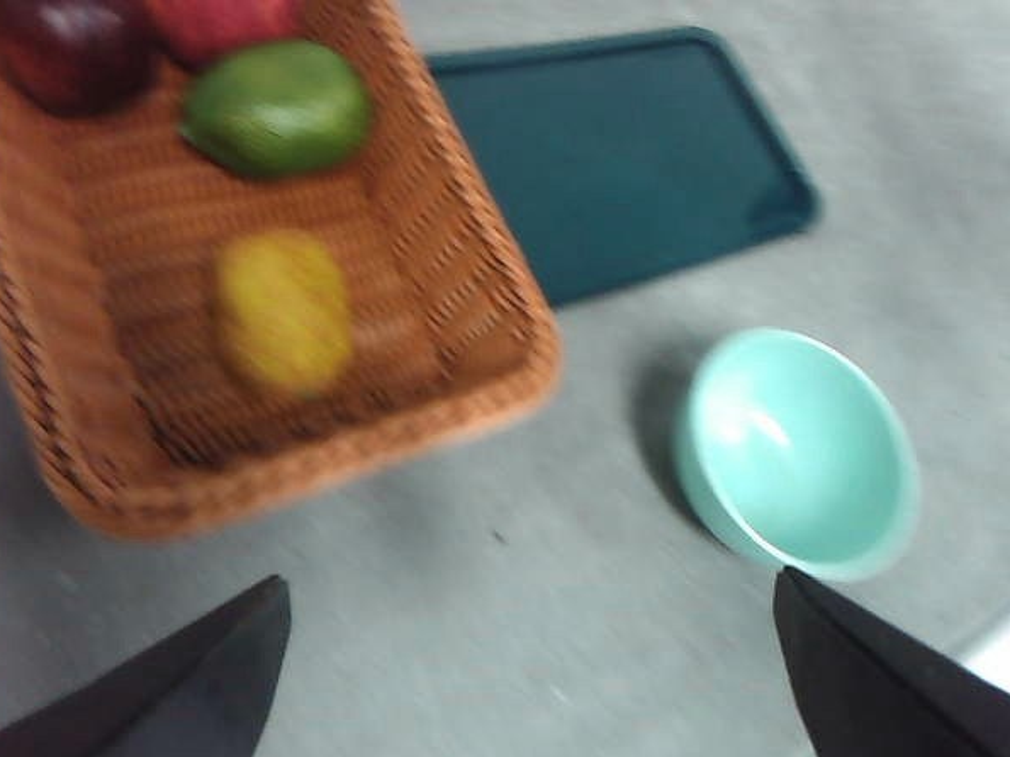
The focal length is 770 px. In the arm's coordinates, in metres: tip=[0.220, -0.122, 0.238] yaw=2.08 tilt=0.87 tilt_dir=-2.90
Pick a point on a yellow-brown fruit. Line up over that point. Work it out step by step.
Yellow-brown fruit: at (284, 313)
Where the gripper would land: (376, 721)
Gap right in the image ≈ -0.057 m
Gap up in the image ≈ 0.140 m
Image right, in the arm's axes = (cos(yaw), sin(yaw)) = (cos(2.08), sin(2.08)) = (-0.487, 0.873)
Image up, in the arm's axes = (-sin(yaw), cos(yaw)) = (-0.873, -0.487)
Move = gap right * image right + gap up * image up = -0.057 * (-0.487, 0.873) + 0.140 * (-0.873, -0.487) = (-0.094, -0.118) m
New position = tip + move = (0.220, -0.122) + (-0.094, -0.118) = (0.126, -0.240) m
Length of the move = sqrt((-0.094)^2 + (-0.118)^2) = 0.151 m
Lined up before moving (within 0.02 m)? 0.151 >= 0.02, so no
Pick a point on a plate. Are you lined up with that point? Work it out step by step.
Plate: at (617, 153)
Where the gripper would land: (376, 721)
Gap right in the image ≈ 0.113 m
Gap up in the image ≈ 0.319 m
Image right, in the arm's axes = (cos(yaw), sin(yaw)) = (cos(2.08), sin(2.08)) = (-0.487, 0.873)
Image up, in the arm's axes = (-sin(yaw), cos(yaw)) = (-0.873, -0.487)
Move = gap right * image right + gap up * image up = 0.113 * (-0.487, 0.873) + 0.319 * (-0.873, -0.487) = (-0.334, -0.057) m
New position = tip + move = (0.220, -0.122) + (-0.334, -0.057) = (-0.114, -0.179) m
Length of the move = sqrt((-0.334)^2 + (-0.057)^2) = 0.339 m
Lined up (within 0.02 m)? 0.339 >= 0.02, so no
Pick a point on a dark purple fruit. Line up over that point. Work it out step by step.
Dark purple fruit: at (73, 48)
Where the gripper would land: (376, 721)
Gap right in the image ≈ -0.152 m
Gap up in the image ≈ 0.239 m
Image right, in the arm's axes = (cos(yaw), sin(yaw)) = (cos(2.08), sin(2.08)) = (-0.487, 0.873)
Image up, in the arm's axes = (-sin(yaw), cos(yaw)) = (-0.873, -0.487)
Move = gap right * image right + gap up * image up = -0.152 * (-0.487, 0.873) + 0.239 * (-0.873, -0.487) = (-0.135, -0.249) m
New position = tip + move = (0.220, -0.122) + (-0.135, -0.249) = (0.085, -0.371) m
Length of the move = sqrt((-0.135)^2 + (-0.249)^2) = 0.283 m
Lined up before moving (within 0.02 m)? 0.283 >= 0.02, so no
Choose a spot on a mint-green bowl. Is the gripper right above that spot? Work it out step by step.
Mint-green bowl: at (798, 450)
Where the gripper would land: (376, 721)
Gap right in the image ≈ 0.222 m
Gap up in the image ≈ 0.146 m
Image right, in the arm's axes = (cos(yaw), sin(yaw)) = (cos(2.08), sin(2.08)) = (-0.487, 0.873)
Image up, in the arm's axes = (-sin(yaw), cos(yaw)) = (-0.873, -0.487)
Move = gap right * image right + gap up * image up = 0.222 * (-0.487, 0.873) + 0.146 * (-0.873, -0.487) = (-0.236, 0.123) m
New position = tip + move = (0.220, -0.122) + (-0.236, 0.123) = (-0.016, 0.001) m
Length of the move = sqrt((-0.236)^2 + 0.123^2) = 0.266 m
Lined up (within 0.02 m)? 0.266 >= 0.02, so no
